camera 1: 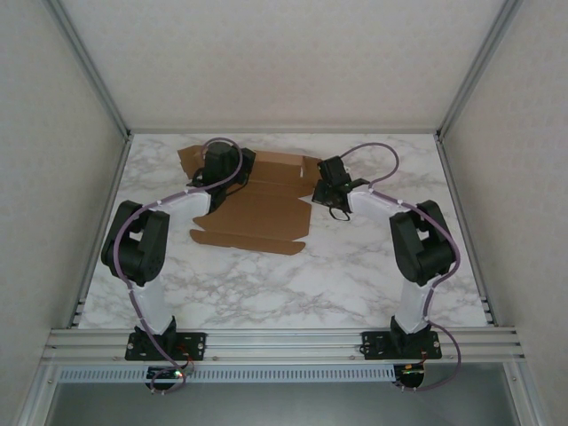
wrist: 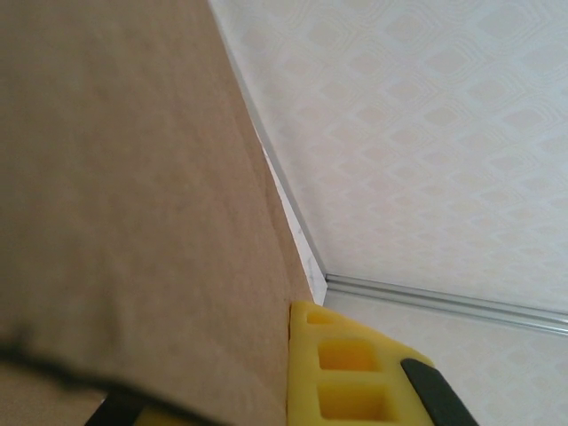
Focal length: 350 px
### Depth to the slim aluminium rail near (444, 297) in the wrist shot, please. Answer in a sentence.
Seen from the camera, the slim aluminium rail near (444, 297) in the wrist shot lies at a depth of 0.72 m.

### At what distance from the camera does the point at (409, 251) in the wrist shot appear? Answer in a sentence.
The point at (409, 251) in the wrist shot is at a depth of 0.61 m.

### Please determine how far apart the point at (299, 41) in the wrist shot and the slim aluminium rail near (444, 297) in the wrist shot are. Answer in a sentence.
Measured in 3D, the distance from the point at (299, 41) in the wrist shot to the slim aluminium rail near (444, 297) in the wrist shot is 0.61 m.

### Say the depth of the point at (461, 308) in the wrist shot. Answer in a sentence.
From where the picture was taken, the point at (461, 308) in the wrist shot is about 0.70 m away.

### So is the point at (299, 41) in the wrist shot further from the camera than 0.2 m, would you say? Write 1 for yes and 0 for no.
1

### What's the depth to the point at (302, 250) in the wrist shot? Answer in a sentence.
The point at (302, 250) in the wrist shot appears at a camera distance of 0.58 m.

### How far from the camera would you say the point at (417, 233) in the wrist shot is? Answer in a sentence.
In camera coordinates, the point at (417, 233) in the wrist shot has a depth of 0.55 m.

